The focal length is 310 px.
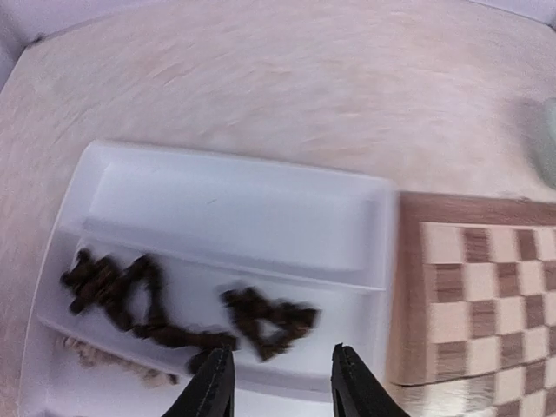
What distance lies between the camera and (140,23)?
1.206 ft

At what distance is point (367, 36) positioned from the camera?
0.341 meters

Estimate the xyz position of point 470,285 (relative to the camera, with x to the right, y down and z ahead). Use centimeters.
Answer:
(14.7, 5.9, 20.0)

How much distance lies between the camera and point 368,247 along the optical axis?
23.4 centimetres

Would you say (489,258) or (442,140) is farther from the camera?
(442,140)

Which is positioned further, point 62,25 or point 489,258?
point 62,25

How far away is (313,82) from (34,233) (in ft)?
1.103

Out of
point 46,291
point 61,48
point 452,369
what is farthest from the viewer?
point 61,48

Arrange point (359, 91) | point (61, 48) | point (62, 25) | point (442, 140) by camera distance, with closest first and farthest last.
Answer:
point (442, 140) < point (359, 91) < point (61, 48) < point (62, 25)

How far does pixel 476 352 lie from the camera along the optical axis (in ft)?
0.591

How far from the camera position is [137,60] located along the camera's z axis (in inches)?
13.07

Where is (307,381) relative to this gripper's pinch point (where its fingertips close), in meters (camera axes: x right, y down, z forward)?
(0.020, 0.074, 0.103)

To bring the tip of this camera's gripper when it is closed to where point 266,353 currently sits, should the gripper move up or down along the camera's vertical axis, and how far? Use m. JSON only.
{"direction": "down", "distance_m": 0.050}

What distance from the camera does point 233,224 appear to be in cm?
24.5

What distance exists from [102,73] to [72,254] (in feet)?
0.791

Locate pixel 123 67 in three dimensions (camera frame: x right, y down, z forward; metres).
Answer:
(-0.197, -0.180, 0.328)

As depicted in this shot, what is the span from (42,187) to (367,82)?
376 millimetres

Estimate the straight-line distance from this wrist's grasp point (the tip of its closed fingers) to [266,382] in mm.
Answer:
128

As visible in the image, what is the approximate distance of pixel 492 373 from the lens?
0.173 metres

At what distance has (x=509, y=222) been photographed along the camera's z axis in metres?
0.219

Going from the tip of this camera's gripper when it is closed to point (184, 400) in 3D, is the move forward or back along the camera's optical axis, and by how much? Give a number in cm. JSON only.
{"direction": "back", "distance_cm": 3.2}

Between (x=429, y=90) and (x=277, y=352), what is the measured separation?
0.311 m

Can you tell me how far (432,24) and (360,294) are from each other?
0.403m

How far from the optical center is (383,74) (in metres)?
0.313

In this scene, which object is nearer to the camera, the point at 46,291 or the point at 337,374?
the point at 337,374

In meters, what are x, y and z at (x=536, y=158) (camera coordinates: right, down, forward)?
(0.307, -0.060, 0.273)

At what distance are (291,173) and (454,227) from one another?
5.57 inches
